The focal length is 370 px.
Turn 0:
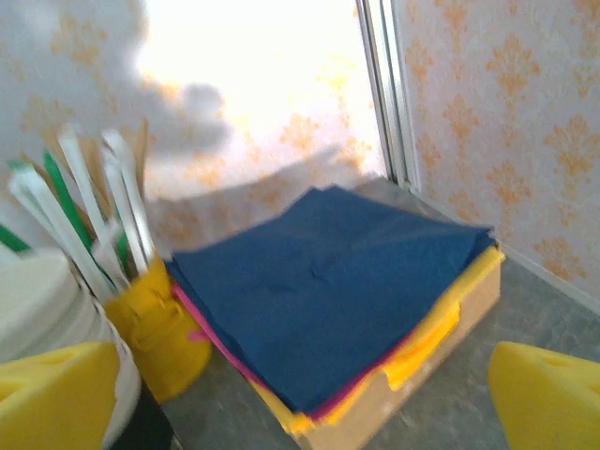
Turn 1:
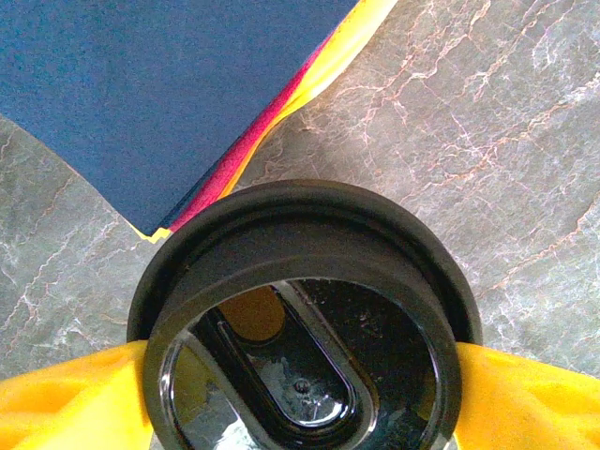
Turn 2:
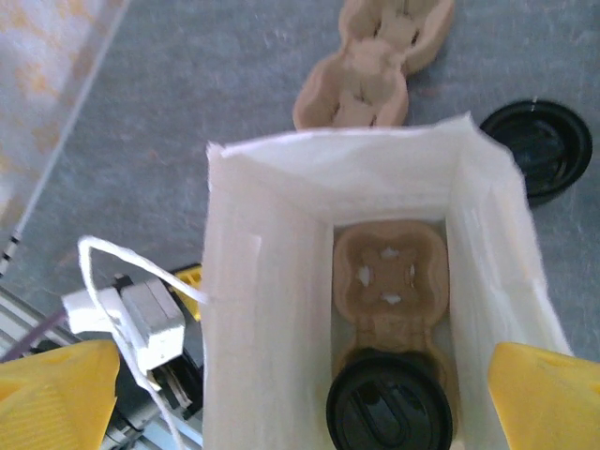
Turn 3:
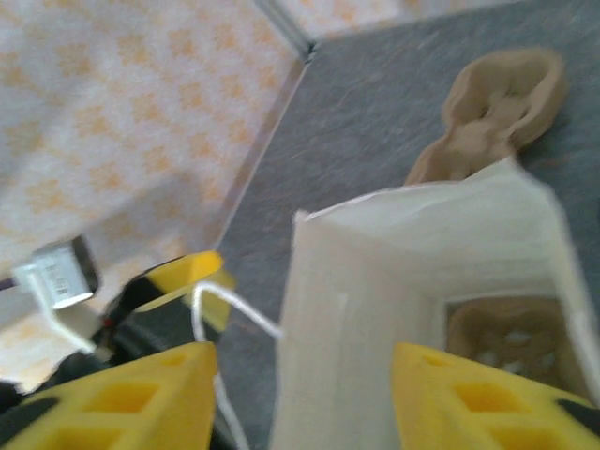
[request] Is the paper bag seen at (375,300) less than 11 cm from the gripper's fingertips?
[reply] no
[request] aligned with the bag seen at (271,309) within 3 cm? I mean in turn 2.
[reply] no
